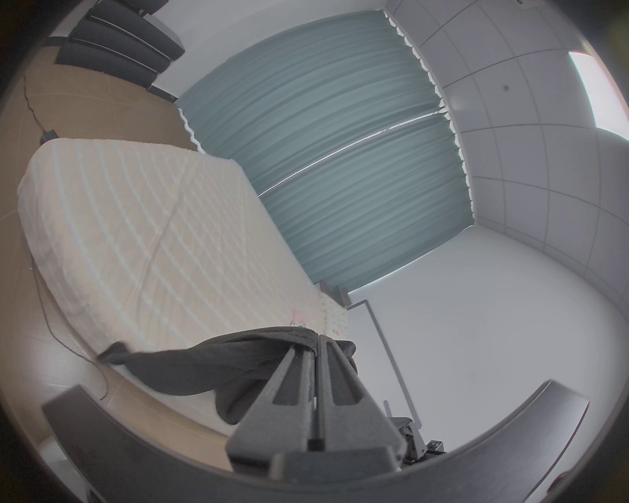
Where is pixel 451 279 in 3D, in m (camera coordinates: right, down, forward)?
(1.547, 0.320, 1.568)

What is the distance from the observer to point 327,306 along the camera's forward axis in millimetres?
1691

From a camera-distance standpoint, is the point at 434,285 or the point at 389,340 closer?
the point at 389,340

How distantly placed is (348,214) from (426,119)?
1.543 meters

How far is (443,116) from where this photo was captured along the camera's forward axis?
4.670ft

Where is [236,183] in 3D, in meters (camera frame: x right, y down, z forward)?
(-0.562, -0.493, 1.125)

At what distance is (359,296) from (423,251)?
1104 mm

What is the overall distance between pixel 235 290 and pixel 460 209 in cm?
279.7

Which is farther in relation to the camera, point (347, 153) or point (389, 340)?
point (347, 153)

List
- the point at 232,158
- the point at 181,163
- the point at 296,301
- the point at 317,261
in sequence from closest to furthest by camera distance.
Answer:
1. the point at 181,163
2. the point at 296,301
3. the point at 232,158
4. the point at 317,261

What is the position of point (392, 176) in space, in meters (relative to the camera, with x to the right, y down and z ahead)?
(0.911, -0.861, 1.745)

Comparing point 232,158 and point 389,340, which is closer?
point 389,340

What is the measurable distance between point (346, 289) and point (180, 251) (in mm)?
2151

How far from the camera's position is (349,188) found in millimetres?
1800

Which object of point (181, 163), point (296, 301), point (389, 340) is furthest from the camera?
point (389, 340)

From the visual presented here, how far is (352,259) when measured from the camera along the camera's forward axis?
2159 millimetres

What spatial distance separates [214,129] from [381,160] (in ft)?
6.275

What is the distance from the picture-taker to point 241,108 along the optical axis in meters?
1.422

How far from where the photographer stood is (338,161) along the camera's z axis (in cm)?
168.4

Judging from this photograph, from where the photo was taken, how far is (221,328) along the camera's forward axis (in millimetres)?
484

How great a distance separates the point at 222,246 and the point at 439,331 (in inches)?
69.30

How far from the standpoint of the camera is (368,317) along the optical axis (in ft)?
5.793

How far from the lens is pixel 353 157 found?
1668mm
